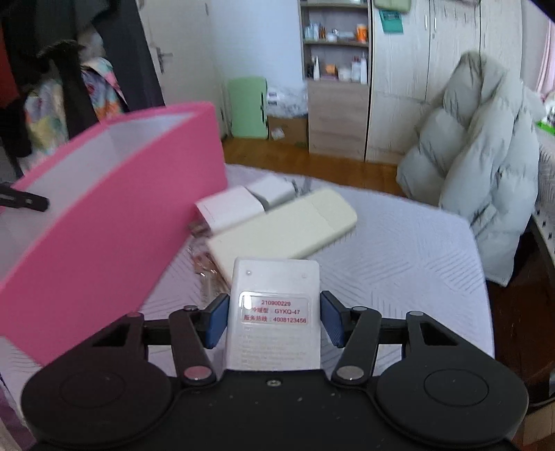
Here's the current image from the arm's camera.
Is the pink box near (114, 243) nearer the camera than the spot at (255, 300), or is it the reverse? Answer: the spot at (255, 300)
Depth reading at the grey puffer jacket near (486, 156)? Round it. Write numbers in words. Answer: forty-three centimetres
Find the distance between the bed sheet near (398, 260) and the camera. Round it. Write numbers in words. Answer: twenty-two centimetres
Which is closer: the spot at (221, 230), the spot at (329, 38)? Answer: the spot at (221, 230)
Find the depth of the spot at (111, 276). Round it. Write numbers in words. Answer: sixteen centimetres
Measure how far the pink box near (114, 243) and the grey puffer jacket near (486, 156) are from each other. Round it. Write numbers in words. Answer: seventy centimetres
Which sits closer to the camera, the spot at (421, 417) or the spot at (87, 290), in this frame? Answer: the spot at (421, 417)
depth of the spot at (176, 177)
Round it. Write numbers in words. Answer: twenty-one centimetres
